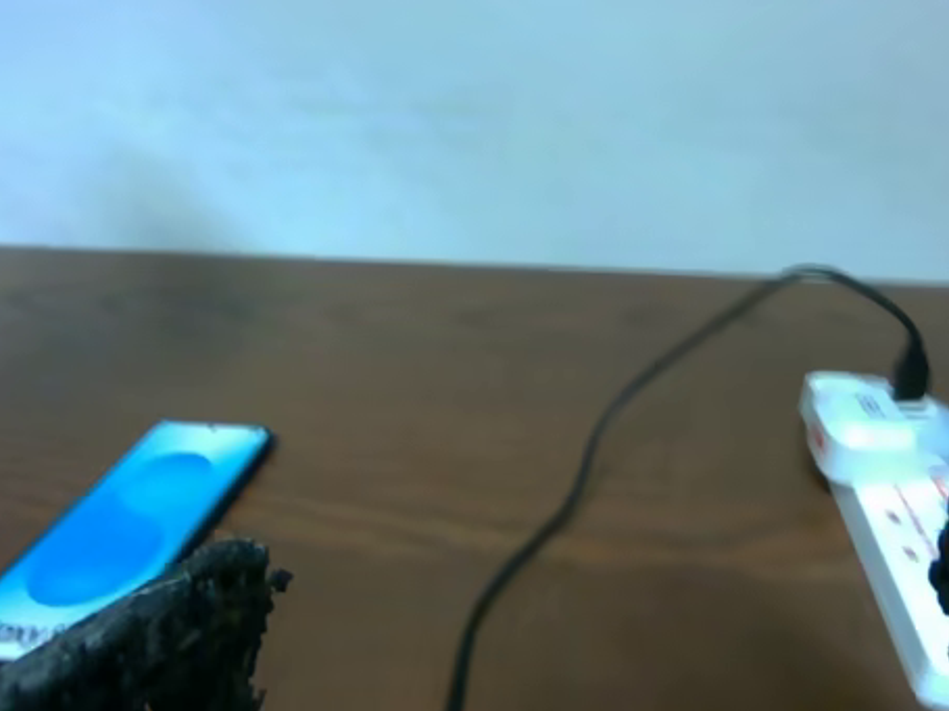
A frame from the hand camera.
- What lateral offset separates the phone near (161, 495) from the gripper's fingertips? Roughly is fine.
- Probably 22 cm to the left.
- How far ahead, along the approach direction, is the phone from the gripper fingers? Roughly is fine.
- 21 cm or so.
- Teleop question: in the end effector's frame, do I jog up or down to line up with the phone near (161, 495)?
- It's down in the gripper's frame.
